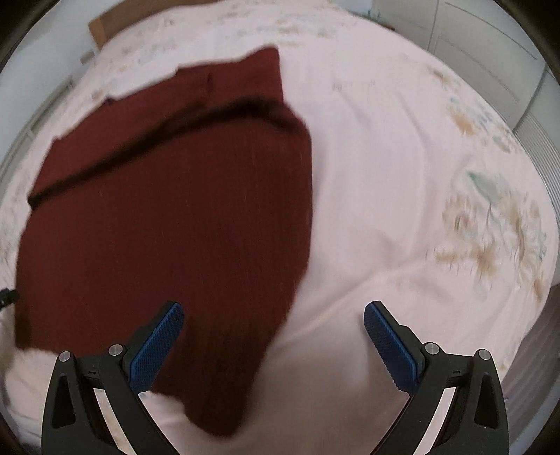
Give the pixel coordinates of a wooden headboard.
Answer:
(104, 21)

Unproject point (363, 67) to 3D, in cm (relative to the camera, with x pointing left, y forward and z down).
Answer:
(-14.2, 24.7, -27.8)

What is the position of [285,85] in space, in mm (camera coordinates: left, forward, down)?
(-11, 230, -199)

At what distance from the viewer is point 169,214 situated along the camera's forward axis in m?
0.160

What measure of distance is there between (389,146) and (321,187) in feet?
0.304

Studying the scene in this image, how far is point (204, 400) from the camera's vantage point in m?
0.102

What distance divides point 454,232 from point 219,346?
204 millimetres

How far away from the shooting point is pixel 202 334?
0.392 feet

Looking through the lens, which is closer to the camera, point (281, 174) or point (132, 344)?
point (132, 344)

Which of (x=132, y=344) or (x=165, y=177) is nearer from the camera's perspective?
(x=132, y=344)

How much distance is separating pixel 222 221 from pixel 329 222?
78mm

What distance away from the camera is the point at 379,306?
3.99 inches

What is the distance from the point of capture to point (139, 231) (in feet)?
0.515

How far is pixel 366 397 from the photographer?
3.86 inches

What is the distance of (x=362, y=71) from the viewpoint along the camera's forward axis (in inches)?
9.47

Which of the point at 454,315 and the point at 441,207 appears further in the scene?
the point at 441,207

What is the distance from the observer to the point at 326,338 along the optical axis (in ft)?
0.401

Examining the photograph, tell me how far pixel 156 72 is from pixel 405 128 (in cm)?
49.9
